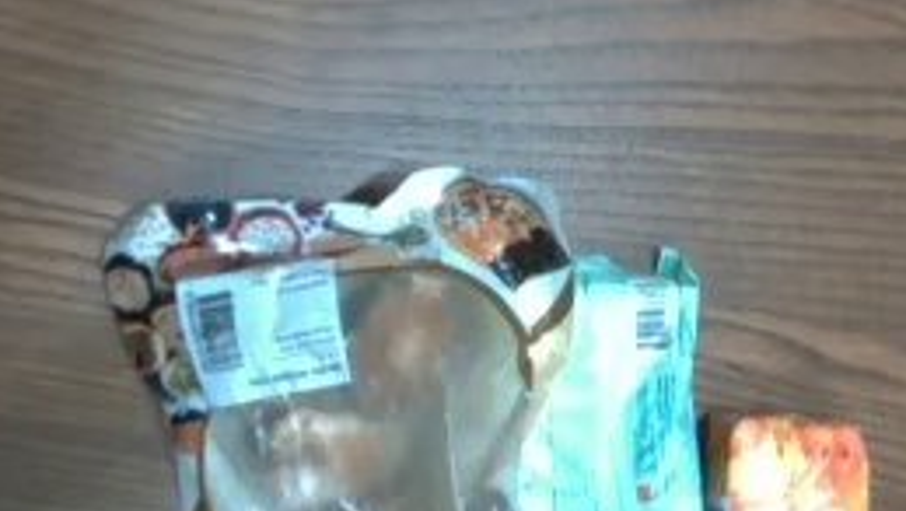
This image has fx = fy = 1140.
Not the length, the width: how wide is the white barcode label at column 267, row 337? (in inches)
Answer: about 1.8 inches
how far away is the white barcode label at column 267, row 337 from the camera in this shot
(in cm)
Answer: about 33.7 centimeters
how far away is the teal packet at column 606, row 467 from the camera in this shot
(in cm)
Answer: about 37.4 centimeters
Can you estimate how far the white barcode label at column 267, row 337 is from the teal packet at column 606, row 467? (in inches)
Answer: about 4.8 inches
